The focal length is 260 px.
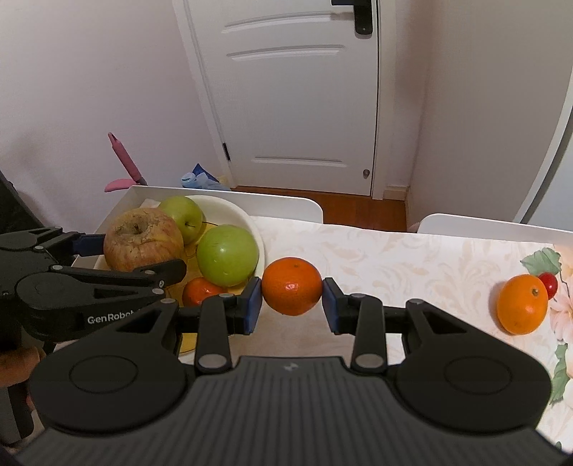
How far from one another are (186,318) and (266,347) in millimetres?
147

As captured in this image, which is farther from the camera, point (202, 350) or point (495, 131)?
point (495, 131)

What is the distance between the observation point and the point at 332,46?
34.19 inches

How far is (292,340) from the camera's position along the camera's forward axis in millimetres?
215

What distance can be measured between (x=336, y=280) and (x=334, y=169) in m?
1.134

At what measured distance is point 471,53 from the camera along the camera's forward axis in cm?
40.4

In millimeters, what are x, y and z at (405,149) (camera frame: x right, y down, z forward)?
(533, -327, 1130)

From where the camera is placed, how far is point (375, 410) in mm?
40

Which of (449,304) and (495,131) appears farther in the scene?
(495,131)

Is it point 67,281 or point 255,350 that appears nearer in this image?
point 67,281

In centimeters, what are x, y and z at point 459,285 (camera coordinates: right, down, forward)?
(17.1, 6.5, 22.5)

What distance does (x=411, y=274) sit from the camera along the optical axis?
242mm

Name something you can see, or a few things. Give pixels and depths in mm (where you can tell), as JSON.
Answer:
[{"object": "small red fruit", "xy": [550, 281]}, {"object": "bowl", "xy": [250, 227]}, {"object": "white door", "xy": [301, 89], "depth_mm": 1047}, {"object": "mandarin", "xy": [292, 286], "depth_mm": 133}, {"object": "floral tablecloth", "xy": [411, 258], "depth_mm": 254}, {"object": "small orange", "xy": [199, 290], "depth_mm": 216}]

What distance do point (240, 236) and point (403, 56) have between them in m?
0.993

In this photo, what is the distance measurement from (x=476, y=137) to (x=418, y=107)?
600 millimetres

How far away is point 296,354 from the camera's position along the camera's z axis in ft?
0.678

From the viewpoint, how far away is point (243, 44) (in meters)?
0.937

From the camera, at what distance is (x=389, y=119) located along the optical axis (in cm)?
103.3
